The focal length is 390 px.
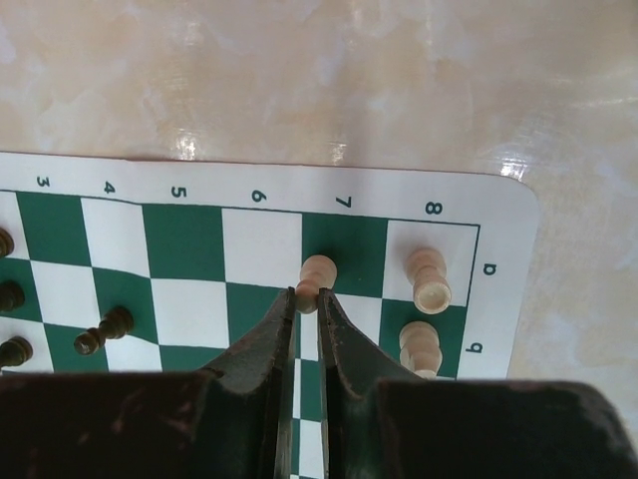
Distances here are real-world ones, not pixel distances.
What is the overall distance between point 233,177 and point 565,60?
134mm

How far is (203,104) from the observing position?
164 millimetres

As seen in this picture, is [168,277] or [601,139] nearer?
[601,139]

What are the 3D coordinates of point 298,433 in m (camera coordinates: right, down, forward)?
(-0.011, 0.101, 0.206)

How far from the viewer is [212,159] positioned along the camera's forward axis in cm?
17.1

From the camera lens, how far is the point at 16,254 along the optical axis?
205 millimetres

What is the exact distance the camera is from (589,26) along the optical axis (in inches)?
5.23

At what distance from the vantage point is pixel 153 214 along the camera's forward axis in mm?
182

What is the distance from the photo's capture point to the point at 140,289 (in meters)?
0.196

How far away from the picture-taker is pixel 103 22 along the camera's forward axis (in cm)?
16.2

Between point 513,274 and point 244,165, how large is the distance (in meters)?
0.123

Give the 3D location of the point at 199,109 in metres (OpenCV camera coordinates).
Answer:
(-0.051, -0.057, 0.165)

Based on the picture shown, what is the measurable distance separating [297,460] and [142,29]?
22.2 cm

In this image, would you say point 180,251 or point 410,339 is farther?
point 180,251

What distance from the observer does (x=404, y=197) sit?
0.160m

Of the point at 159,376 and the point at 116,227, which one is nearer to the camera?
the point at 159,376

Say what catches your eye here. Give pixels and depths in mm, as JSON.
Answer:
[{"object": "board", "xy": [184, 239], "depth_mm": 183}]
